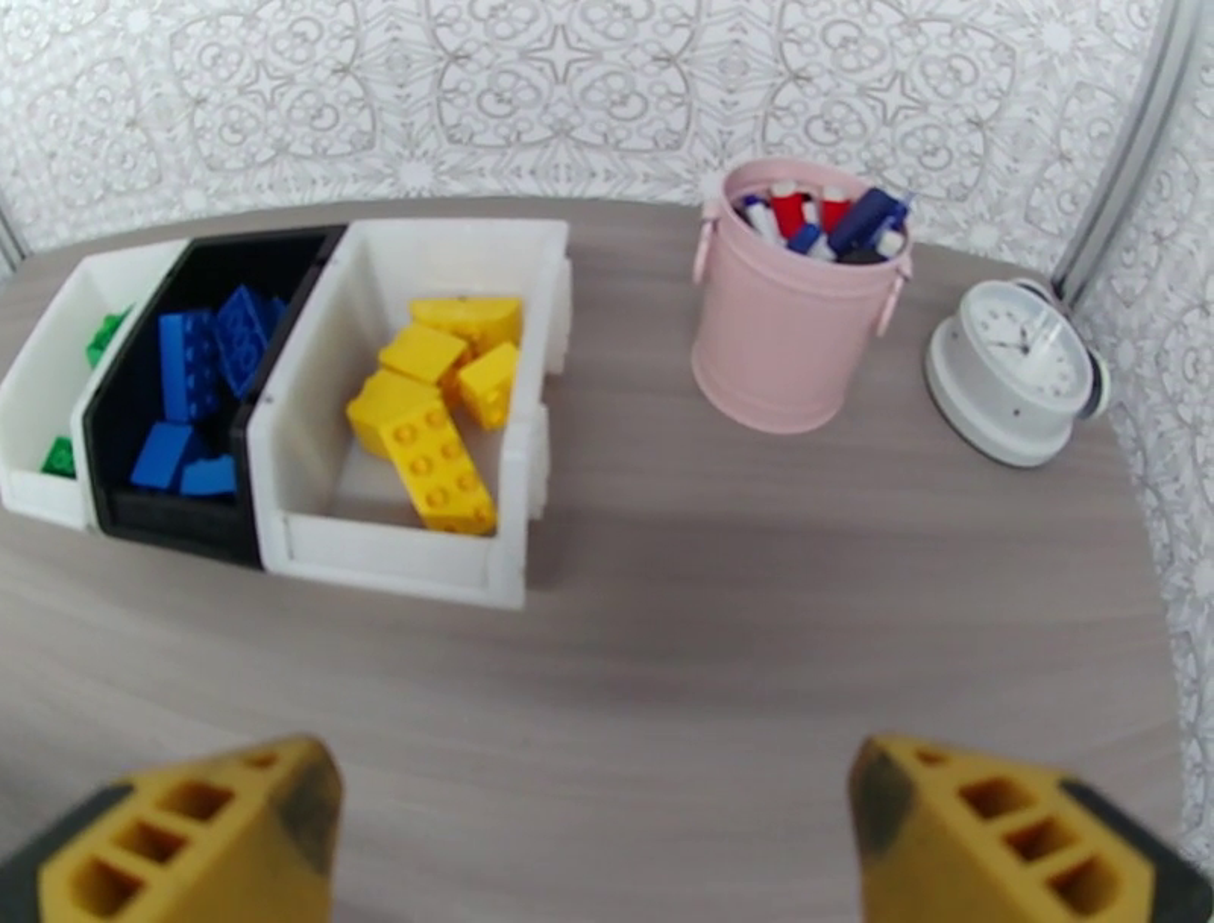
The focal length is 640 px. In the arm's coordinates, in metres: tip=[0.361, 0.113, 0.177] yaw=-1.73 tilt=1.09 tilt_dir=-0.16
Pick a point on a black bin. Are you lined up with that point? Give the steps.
Black bin: at (170, 524)
Going straight down, the gripper lands at: (613, 825)
Error right in the image ≈ -0.210 m
Error up in the image ≈ 0.112 m
Image right, in the arm's axes = (cos(yaw), sin(yaw)) = (cos(-1.73), sin(-1.73)) = (-0.159, -0.987)
Image up, in the arm's axes = (-sin(yaw), cos(yaw)) = (0.987, -0.159)
Move = error right × image right + error up × image up = -0.210 × (-0.159, -0.987) + 0.112 × (0.987, -0.159) = (0.144, 0.189) m
Target = tip + move = (0.361, 0.113) + (0.144, 0.189) = (0.505, 0.302) m
Distance to move = √(0.144² + 0.189²) = 0.238 m
Lined up (within 0.02 m)? 0.238 ≥ 0.02, so no
